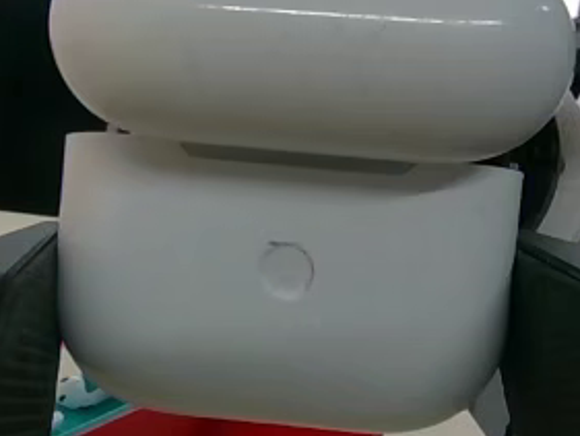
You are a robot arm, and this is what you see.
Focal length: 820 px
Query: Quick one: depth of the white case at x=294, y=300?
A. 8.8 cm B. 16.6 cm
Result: A.
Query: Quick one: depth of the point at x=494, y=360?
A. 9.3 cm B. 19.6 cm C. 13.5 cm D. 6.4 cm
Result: A.
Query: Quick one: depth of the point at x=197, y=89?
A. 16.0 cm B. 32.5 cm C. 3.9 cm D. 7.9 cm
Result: D.
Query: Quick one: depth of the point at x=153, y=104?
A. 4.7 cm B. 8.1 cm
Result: B.
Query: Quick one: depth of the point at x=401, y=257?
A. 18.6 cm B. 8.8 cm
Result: B.
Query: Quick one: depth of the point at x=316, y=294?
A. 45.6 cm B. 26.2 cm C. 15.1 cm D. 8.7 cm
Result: D.
